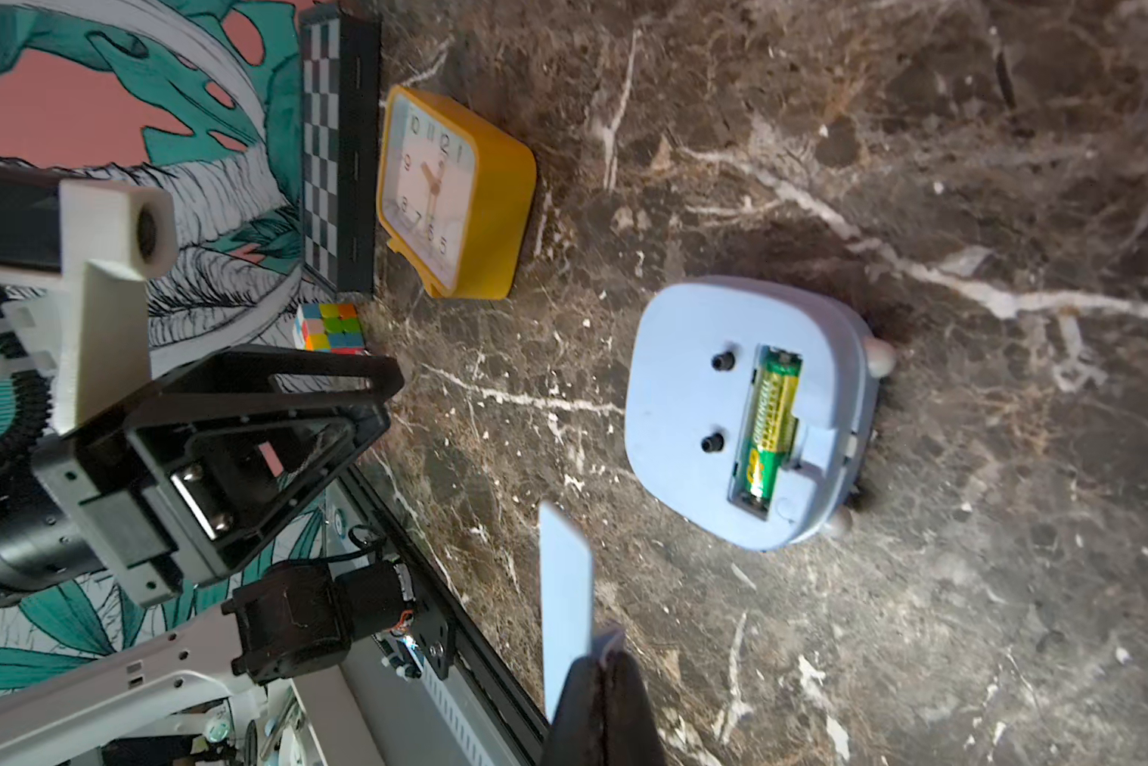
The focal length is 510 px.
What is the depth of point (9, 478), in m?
0.193
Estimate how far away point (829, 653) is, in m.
0.209
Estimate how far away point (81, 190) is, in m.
0.174
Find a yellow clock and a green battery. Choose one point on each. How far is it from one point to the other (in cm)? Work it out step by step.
Yellow clock: at (433, 151), depth ≈ 35.8 cm
Green battery: at (771, 441), depth ≈ 18.0 cm
Offset in the image plane ≈ 24.7 cm
Depth offset = 35.8 - 18.0 = 17.8 cm
Total distance = sqrt(offset in the image plane^2 + depth offset^2) = sqrt(24.7^2 + 17.8^2) = 30.4 cm
